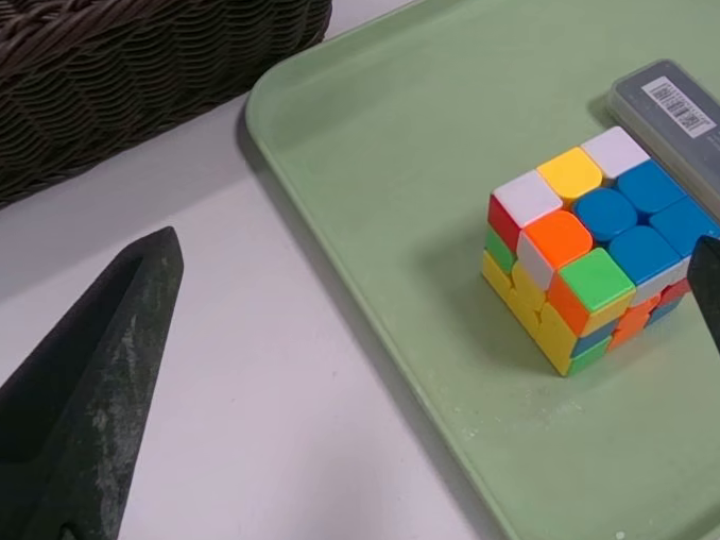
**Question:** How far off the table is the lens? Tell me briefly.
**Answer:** It's 24.9 centimetres up.

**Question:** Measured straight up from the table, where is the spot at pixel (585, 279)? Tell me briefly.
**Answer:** It's 5.8 centimetres up.

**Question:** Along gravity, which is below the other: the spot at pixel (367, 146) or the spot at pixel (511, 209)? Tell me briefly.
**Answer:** The spot at pixel (367, 146) is lower.

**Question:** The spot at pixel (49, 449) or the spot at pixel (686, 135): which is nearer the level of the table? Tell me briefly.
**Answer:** The spot at pixel (686, 135) is lower.

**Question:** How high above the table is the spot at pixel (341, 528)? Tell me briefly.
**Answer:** Its height is 0.0 centimetres.

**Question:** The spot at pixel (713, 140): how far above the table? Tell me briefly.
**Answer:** Its height is 1.9 centimetres.

